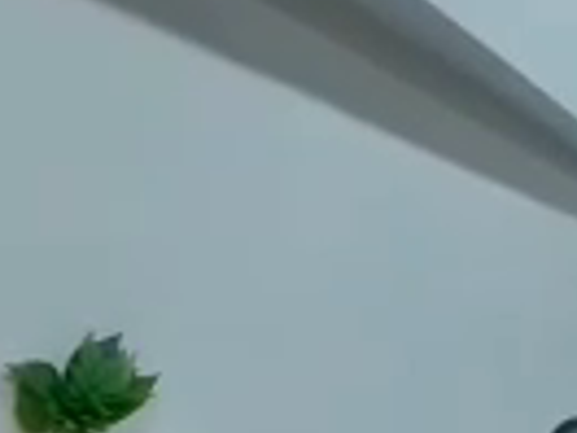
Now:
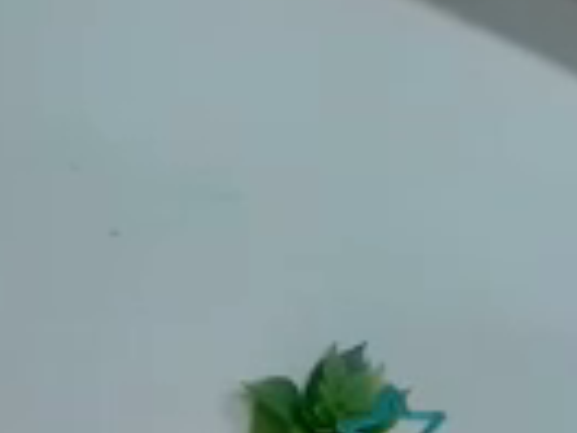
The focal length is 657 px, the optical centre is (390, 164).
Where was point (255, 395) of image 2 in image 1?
[19, 377]
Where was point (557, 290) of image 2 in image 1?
[305, 293]
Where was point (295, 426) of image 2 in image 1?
[52, 403]
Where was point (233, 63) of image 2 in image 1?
[2, 87]
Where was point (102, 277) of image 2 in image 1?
out of view
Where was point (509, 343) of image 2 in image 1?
[258, 338]
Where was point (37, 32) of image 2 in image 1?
out of view
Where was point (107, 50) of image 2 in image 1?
out of view
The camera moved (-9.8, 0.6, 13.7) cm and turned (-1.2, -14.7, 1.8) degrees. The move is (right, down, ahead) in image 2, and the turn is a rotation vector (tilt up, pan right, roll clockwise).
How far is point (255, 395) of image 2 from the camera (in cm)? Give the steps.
Same point in image 1: (19, 377)
Lens distortion: too large to triangulate
Depth ~ 62.7 cm
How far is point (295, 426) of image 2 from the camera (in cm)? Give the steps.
Same point in image 1: (52, 403)
Lens distortion: too large to triangulate
Depth ~ 62.8 cm
